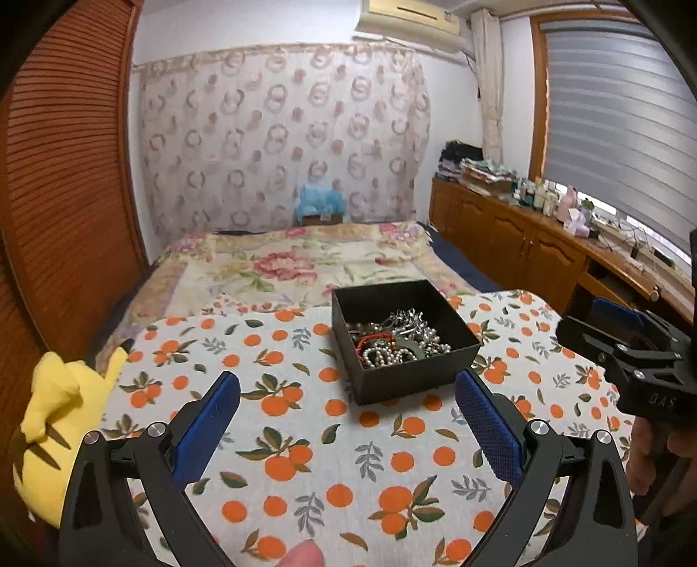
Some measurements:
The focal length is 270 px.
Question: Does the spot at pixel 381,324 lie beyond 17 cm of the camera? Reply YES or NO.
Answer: YES.

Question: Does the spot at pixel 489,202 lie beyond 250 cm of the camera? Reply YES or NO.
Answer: NO.

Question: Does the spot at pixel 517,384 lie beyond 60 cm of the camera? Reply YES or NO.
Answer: NO.

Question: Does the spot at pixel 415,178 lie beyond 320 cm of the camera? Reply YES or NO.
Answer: NO.

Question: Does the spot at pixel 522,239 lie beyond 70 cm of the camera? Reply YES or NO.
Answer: YES.

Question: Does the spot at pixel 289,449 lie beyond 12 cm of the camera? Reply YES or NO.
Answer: YES.

